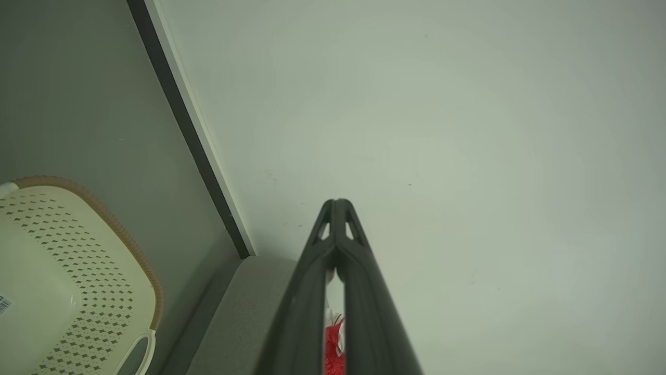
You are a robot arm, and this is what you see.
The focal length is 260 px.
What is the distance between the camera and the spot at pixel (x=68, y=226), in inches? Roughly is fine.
I'd estimate 12 in.
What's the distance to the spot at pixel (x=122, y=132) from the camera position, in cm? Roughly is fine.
The camera is 50 cm from the spot at pixel (x=122, y=132).
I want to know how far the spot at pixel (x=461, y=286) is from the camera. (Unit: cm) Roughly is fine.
Roughly 81 cm.
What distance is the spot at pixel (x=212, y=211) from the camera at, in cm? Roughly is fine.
The camera is 78 cm from the spot at pixel (x=212, y=211).
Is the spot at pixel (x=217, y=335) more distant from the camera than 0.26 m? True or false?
true
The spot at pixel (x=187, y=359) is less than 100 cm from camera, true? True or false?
true
